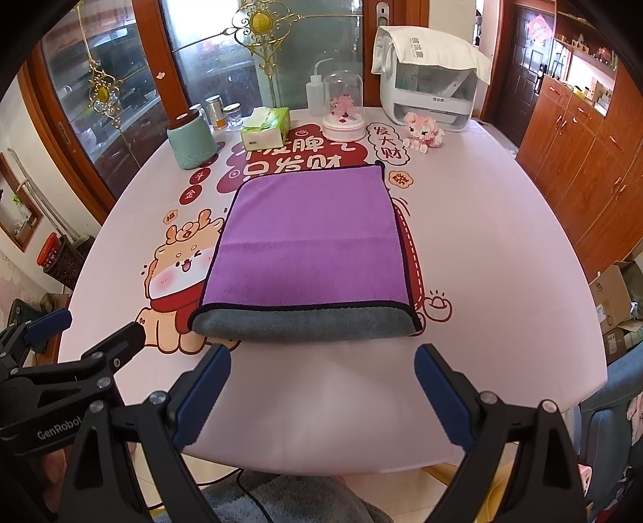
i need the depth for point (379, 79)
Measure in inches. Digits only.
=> 22.7
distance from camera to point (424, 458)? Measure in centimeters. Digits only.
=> 20.6
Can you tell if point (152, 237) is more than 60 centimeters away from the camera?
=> no
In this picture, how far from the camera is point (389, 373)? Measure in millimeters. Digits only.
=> 264
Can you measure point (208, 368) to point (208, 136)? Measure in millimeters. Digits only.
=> 596
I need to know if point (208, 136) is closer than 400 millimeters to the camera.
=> no
